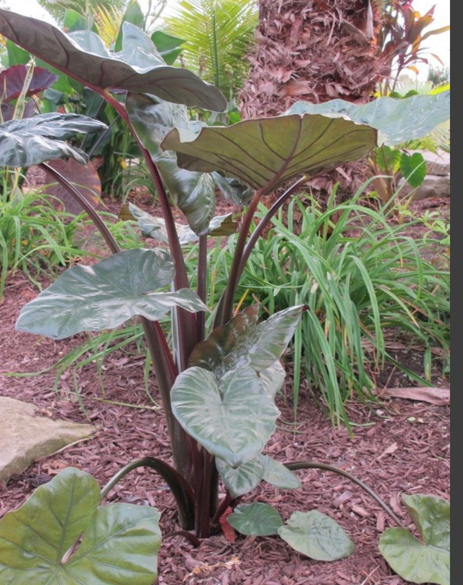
depth at the large elephant ear leaf at [273, 147]: 1.69 metres.
